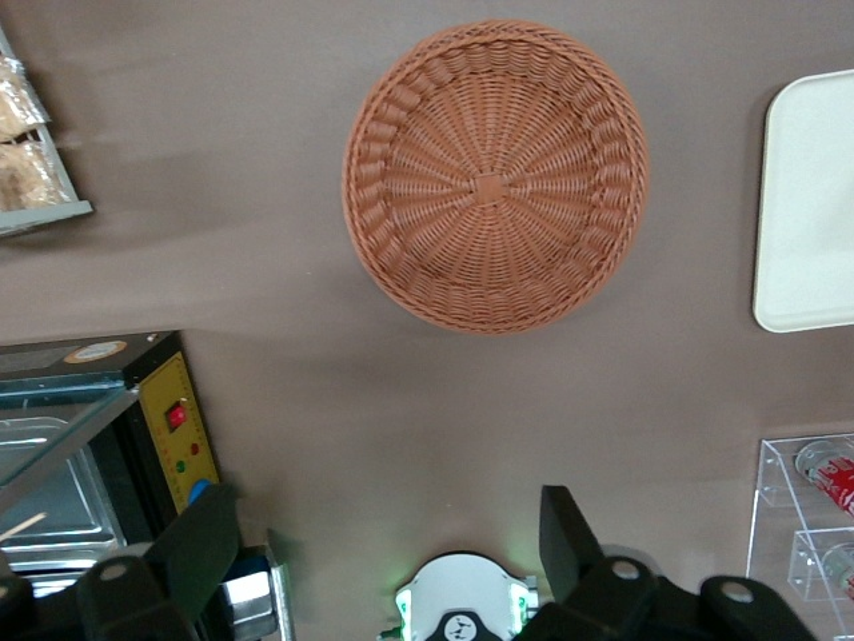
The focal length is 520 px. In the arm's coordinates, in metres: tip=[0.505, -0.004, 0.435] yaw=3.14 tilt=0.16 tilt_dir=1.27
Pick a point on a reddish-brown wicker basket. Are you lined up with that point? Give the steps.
Reddish-brown wicker basket: at (497, 159)
Where the gripper would land: (434, 254)
Offset right in the picture ≈ 0.065 m
Offset up in the picture ≈ 0.099 m
Picture right, in the arm's axes = (cos(yaw), sin(yaw)) = (cos(3.14), sin(3.14)) = (-1.000, 0.002)
Picture up, in the arm's axes = (-sin(yaw), cos(yaw)) = (-0.002, -1.000)
Move = offset right × picture right + offset up × picture up = 0.065 × (-1.000, 0.002) + 0.099 × (-0.002, -1.000) = (-0.065, -0.099) m
Target = tip + move = (0.505, -0.004) + (-0.065, -0.099) = (0.440, -0.103) m
Distance to move = √((-0.065)² + (-0.099)²) = 0.118 m
Lined up (within 0.02 m)? 0.118 ≥ 0.02, so no
